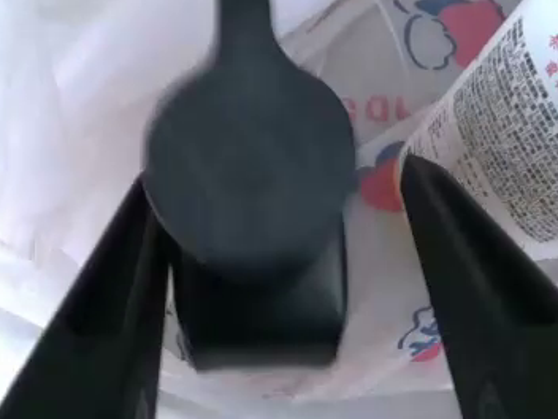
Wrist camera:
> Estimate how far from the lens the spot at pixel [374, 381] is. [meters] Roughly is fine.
Close to 0.19 meters.
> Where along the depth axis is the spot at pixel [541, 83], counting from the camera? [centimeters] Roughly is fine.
It's 10 centimeters away.
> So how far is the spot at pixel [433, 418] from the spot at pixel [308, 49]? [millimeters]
About 145 millimeters.
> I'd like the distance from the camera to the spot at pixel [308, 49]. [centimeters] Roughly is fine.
About 21 centimeters from the camera.
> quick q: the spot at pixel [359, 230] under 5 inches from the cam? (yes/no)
no
